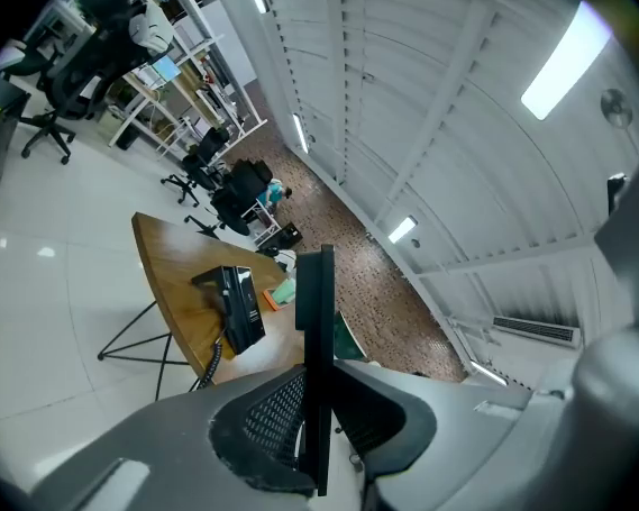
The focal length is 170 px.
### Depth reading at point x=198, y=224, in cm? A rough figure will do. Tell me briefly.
179cm, roughly.

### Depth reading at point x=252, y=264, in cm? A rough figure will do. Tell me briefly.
73cm, roughly.

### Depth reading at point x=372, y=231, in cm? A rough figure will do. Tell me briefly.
388cm, roughly.

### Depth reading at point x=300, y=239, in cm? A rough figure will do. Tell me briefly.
393cm, roughly.

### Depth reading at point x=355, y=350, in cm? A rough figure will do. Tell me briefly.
295cm, roughly.

